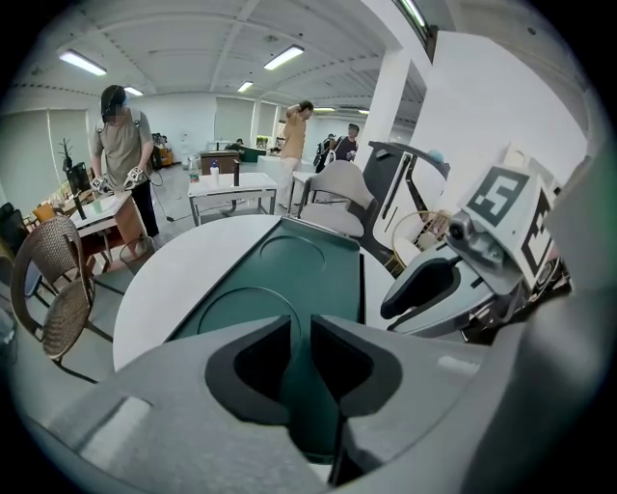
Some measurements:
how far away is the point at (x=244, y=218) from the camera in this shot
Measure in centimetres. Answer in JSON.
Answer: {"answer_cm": 37.4}
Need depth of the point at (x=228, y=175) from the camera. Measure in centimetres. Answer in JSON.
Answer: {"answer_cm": 121.8}
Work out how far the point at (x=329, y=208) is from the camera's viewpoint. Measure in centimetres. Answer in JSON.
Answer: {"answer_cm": 113.4}
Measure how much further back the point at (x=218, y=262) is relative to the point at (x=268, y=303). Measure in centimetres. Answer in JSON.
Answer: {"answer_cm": 11.3}
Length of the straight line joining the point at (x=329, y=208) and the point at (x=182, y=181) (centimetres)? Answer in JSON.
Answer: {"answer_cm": 404.4}
